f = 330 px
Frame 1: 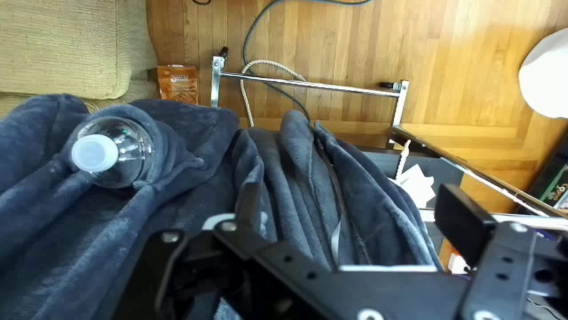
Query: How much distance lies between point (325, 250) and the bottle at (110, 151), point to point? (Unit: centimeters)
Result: That's roughly 25.9 cm.
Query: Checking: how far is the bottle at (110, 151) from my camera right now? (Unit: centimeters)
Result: I'd say 25.2 cm.
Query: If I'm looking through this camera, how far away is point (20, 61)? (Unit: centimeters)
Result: The depth is 73.3 cm.
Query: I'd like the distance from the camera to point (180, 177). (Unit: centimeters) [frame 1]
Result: 37.0 cm from the camera.
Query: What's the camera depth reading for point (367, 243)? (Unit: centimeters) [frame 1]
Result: I'd estimate 37.4 cm.
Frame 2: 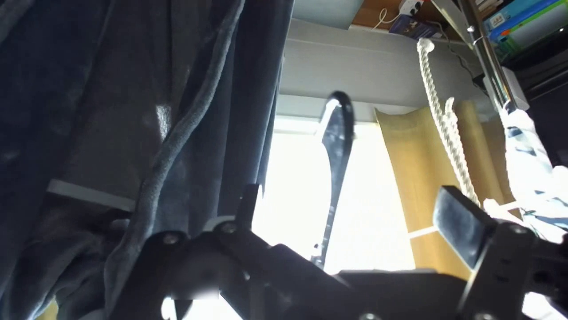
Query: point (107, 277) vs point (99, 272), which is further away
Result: Point (99, 272).
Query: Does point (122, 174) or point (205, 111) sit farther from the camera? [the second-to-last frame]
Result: It would be point (205, 111).
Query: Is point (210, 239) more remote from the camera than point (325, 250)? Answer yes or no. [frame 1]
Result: no
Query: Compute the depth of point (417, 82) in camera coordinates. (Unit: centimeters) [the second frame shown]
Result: Roughly 172.5 cm.
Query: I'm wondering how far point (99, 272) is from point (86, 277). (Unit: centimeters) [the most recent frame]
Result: Estimated: 1.1 cm.
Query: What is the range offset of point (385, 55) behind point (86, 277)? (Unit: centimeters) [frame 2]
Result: 146.8 cm farther.
